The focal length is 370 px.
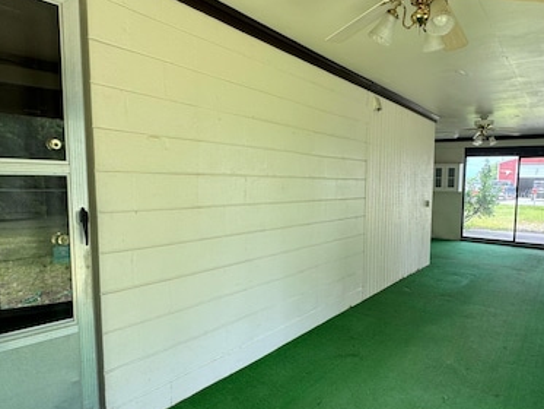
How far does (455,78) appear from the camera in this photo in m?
3.72

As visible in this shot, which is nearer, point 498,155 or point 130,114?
point 130,114

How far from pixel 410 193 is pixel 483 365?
307cm

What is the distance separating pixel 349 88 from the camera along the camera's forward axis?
3.88 meters

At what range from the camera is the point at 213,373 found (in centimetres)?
267

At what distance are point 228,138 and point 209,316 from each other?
4.02 ft

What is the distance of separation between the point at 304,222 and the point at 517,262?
4919mm

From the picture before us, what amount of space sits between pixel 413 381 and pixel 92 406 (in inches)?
77.0

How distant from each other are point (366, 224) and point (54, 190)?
3.20 metres

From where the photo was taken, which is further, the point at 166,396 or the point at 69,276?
the point at 166,396

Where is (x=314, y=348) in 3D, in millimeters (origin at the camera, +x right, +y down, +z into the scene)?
(384, 1235, 3116)

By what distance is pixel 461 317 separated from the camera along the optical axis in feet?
11.7

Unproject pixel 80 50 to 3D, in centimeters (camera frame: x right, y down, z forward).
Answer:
(-87, -73, 201)

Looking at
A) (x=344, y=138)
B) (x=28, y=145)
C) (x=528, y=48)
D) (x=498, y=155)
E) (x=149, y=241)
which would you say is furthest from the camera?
(x=498, y=155)

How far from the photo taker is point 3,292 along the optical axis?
6.20 ft

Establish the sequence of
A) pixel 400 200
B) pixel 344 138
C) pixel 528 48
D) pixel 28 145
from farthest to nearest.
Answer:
pixel 400 200 > pixel 344 138 > pixel 528 48 > pixel 28 145

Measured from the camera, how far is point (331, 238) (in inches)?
149

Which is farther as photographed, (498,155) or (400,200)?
(498,155)

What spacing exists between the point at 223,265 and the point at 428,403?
5.40ft

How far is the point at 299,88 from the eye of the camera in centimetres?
326

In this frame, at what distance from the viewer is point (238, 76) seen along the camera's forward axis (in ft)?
8.95

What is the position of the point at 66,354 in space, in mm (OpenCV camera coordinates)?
(-966, 735, 1992)

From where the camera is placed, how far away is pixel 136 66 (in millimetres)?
2206
